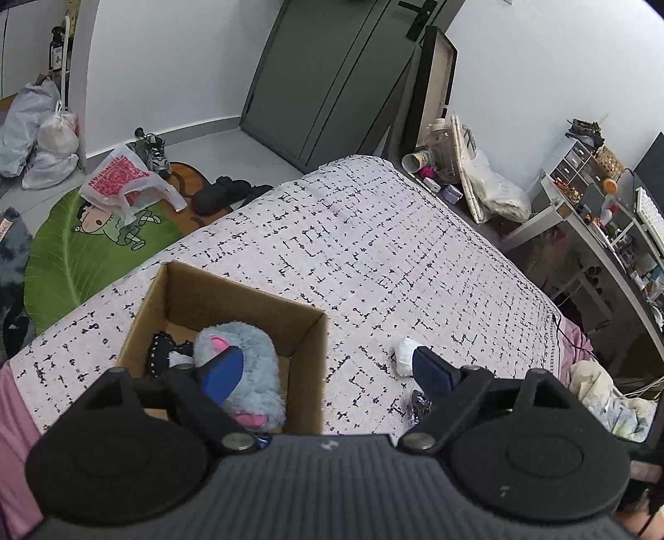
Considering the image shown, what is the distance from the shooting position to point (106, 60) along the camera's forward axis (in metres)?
0.643

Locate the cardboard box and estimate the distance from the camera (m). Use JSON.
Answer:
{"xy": [235, 296], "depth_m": 0.259}

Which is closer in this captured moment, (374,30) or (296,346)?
(296,346)

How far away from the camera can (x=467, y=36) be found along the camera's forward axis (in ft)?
2.629

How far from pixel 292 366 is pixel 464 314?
325 millimetres

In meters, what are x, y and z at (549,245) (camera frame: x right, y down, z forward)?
(0.785, -0.109, 0.889)

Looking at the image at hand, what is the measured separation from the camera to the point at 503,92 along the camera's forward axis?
0.852 m

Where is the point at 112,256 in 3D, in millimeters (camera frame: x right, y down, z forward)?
(-649, -60, 759)

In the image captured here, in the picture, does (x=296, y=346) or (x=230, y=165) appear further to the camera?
(x=230, y=165)

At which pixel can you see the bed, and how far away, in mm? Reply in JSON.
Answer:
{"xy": [374, 233], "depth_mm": 523}

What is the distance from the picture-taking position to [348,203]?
21.87 inches

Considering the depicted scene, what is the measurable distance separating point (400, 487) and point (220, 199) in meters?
1.116

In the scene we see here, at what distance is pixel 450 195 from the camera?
2.776 ft

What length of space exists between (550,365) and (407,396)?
1.289 ft

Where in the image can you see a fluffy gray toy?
[249,357]

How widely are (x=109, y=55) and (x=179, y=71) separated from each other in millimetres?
355

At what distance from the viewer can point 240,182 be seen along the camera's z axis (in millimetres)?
1122

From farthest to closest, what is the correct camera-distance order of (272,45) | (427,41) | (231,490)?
1. (272,45)
2. (427,41)
3. (231,490)

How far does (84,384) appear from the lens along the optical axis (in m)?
0.208

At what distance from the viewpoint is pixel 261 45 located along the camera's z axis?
3.890 ft
